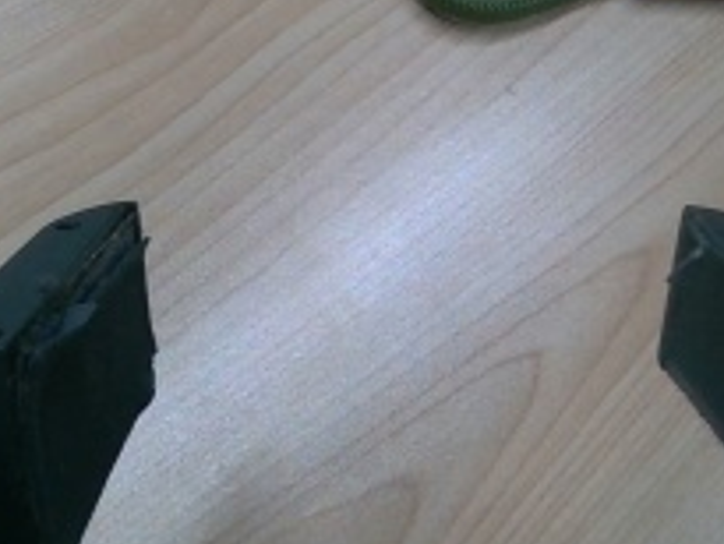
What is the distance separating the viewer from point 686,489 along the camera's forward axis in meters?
0.156

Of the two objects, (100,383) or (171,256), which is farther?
(171,256)

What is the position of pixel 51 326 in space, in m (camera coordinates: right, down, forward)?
(-0.032, 0.006, 0.078)

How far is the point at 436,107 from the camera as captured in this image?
0.194 m

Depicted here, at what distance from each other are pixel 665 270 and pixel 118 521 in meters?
0.130

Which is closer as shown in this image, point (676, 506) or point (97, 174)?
point (676, 506)

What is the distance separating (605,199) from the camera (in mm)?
186

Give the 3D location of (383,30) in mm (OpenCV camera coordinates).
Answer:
(6, -65, 205)

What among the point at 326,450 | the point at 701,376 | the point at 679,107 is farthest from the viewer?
the point at 679,107

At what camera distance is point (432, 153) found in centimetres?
18.8

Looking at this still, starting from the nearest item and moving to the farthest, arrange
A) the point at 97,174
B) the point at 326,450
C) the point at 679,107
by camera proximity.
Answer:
the point at 326,450, the point at 97,174, the point at 679,107

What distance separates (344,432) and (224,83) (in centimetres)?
9.3

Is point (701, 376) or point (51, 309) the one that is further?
point (701, 376)

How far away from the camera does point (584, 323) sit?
17.1 centimetres

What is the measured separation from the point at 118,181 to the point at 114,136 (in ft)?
0.043

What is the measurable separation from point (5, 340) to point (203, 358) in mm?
91

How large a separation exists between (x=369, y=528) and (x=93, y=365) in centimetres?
7.9

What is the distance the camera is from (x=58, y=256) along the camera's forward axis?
87mm

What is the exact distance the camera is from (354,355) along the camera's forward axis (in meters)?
0.163

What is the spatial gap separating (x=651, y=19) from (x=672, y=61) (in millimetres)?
16

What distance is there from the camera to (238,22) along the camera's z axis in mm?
202

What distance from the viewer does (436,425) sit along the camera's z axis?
0.158 meters

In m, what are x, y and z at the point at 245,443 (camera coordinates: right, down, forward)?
(-0.023, 0.034, 0.153)
